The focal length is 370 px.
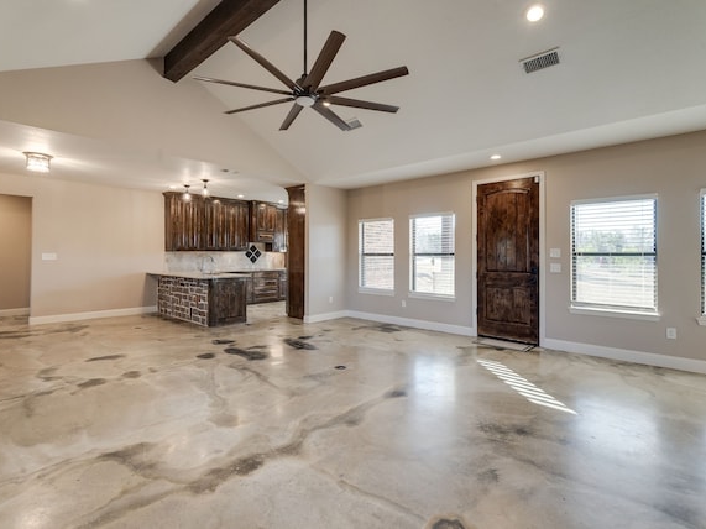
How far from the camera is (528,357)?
4.73 m

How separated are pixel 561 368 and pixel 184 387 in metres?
4.06

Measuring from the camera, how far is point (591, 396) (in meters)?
3.45

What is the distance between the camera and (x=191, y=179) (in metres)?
6.65

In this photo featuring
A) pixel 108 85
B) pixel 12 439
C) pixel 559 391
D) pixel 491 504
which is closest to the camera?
pixel 491 504

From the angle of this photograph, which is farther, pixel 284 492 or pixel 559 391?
pixel 559 391

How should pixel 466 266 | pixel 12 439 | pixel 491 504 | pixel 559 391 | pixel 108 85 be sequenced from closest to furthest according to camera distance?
pixel 491 504
pixel 12 439
pixel 559 391
pixel 108 85
pixel 466 266

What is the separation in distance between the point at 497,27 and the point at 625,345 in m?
3.90

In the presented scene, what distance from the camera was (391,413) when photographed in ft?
9.83

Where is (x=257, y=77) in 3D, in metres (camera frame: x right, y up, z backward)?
(-1.21, 2.36, -4.59)

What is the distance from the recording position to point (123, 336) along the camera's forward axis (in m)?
5.51

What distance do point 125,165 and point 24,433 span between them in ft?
13.6

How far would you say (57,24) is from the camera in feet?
9.54

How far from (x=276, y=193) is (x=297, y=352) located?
15.3ft

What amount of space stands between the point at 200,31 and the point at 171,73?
3.13ft

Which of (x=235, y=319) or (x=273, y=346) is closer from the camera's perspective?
(x=273, y=346)

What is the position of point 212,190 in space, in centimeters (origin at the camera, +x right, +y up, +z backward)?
(-309, 161, -792)

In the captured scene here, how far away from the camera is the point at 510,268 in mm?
5508

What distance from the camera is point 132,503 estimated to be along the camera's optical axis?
6.00 ft

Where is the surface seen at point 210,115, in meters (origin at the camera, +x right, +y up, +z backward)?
(-2.08, 2.16, -5.26)

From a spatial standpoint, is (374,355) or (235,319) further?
(235,319)

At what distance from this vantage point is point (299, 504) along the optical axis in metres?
1.88

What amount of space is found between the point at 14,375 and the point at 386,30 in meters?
5.20
